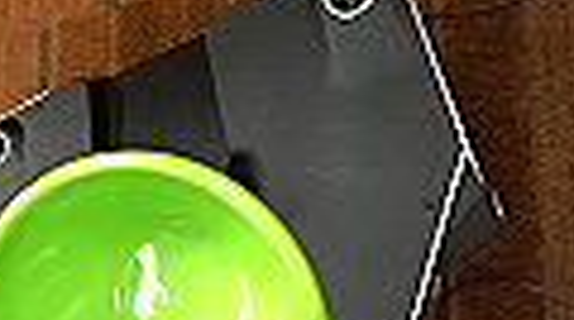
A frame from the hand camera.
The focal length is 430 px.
**depth check: the green bowl near (x=136, y=279) beyond the spot at pixel (x=509, y=26)?**
no

**please estimate depth for the spot at pixel (x=495, y=255)**
66.1 centimeters

**From this vantage point, how far off is the spot at pixel (x=375, y=217)?**
41.3 centimeters

**If I drew a straight line from the green bowl near (x=136, y=279) to the spot at pixel (x=356, y=136), how long would it be?**
30.8 centimeters

